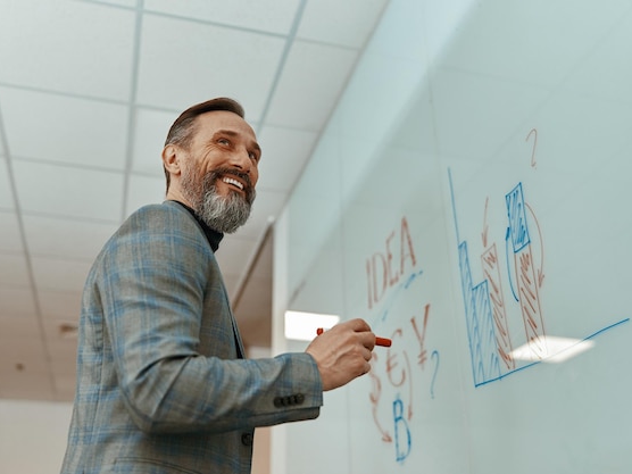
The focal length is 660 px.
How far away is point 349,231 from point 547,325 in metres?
1.27

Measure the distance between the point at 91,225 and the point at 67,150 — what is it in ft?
2.45

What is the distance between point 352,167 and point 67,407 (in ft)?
19.8

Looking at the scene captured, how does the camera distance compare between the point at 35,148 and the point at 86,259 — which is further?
the point at 86,259

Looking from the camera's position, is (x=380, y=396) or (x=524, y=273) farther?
(x=380, y=396)

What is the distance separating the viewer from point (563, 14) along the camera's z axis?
4.01 feet

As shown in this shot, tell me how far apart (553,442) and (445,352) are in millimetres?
449

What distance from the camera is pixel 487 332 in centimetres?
135

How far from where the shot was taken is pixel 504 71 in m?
1.42

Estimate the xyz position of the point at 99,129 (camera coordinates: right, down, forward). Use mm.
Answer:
(-952, -475, 2902)

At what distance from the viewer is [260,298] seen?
15.4ft

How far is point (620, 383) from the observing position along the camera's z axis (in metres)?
0.97

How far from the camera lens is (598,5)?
1.13m

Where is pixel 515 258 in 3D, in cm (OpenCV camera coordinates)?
(38, 4, 128)

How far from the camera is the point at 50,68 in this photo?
256 cm

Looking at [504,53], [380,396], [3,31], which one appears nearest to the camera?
[504,53]

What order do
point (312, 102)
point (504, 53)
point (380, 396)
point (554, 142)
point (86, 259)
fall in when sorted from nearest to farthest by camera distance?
point (554, 142)
point (504, 53)
point (380, 396)
point (312, 102)
point (86, 259)

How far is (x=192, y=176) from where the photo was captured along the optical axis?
1153mm

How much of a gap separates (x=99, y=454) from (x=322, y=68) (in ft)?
6.65

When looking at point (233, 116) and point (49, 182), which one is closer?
point (233, 116)

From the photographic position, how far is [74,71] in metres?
2.57

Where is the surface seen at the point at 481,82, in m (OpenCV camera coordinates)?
(0.38, -0.35, 1.52)

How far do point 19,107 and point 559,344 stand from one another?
2428mm
